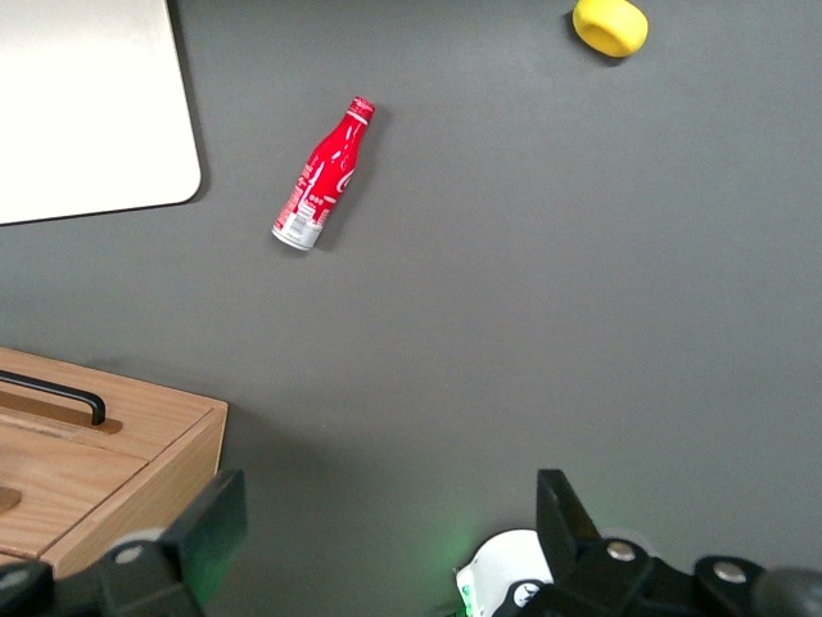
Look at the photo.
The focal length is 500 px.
Can I get the width of the bottle in cm? ~5.1 cm
So how long's the bottle in cm? ~18.8 cm
Please report the distance between the lens and the bottle. (Unit: cm) ~56.7 cm
